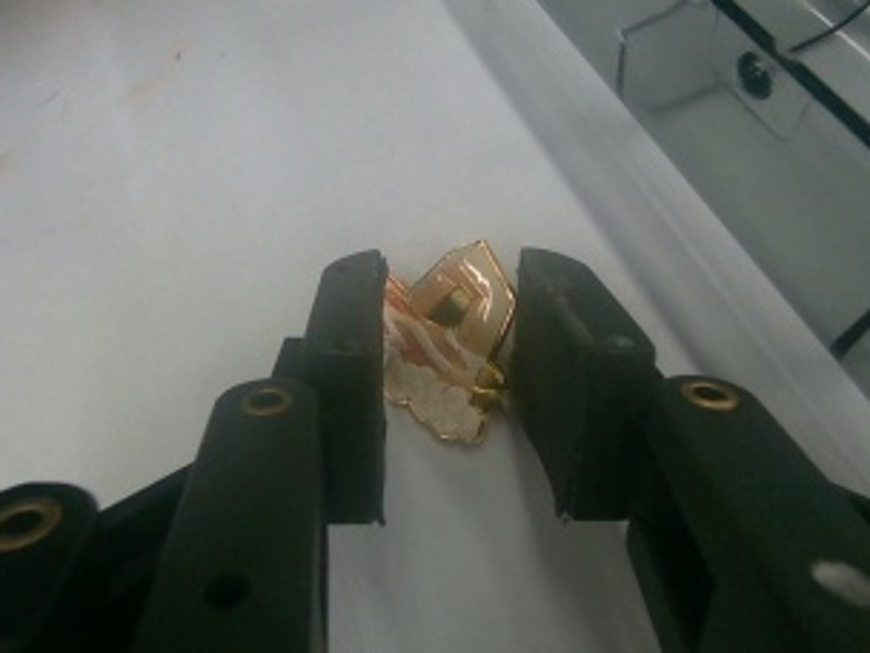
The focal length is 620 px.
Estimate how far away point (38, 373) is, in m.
0.13
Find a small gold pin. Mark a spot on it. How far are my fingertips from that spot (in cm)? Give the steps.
Where the fingertips would meet: pixel (454, 345), depth: about 11.2 cm
Small gold pin: pixel (453, 342), depth: about 10.5 cm
Forward = object depth - fingertip depth = 10.5 - 11.2 = -0.7 cm
Right of the fingertips: about -0.1 cm
Down from the fingertips: about -0.1 cm
Straight-line distance = sqrt(forward^2 + right^2 + down^2) = sqrt((-0.7)^2 + (-0.1)^2 + (-0.1)^2) = 0.7 cm
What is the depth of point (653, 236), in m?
0.12
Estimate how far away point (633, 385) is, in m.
0.07
